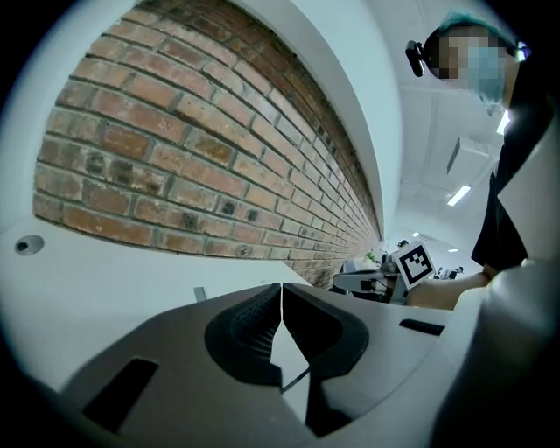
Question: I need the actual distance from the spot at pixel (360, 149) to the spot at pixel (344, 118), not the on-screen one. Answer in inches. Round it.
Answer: Roughly 9in.

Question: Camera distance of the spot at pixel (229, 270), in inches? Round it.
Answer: It's about 13in away.

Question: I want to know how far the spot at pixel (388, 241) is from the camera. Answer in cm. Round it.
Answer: It's roughly 421cm from the lens.

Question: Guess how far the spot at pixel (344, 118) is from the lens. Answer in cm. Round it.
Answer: Approximately 46cm.

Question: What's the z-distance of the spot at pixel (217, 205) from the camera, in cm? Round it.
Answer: Around 32cm.

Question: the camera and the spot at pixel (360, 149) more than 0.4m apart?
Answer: Yes

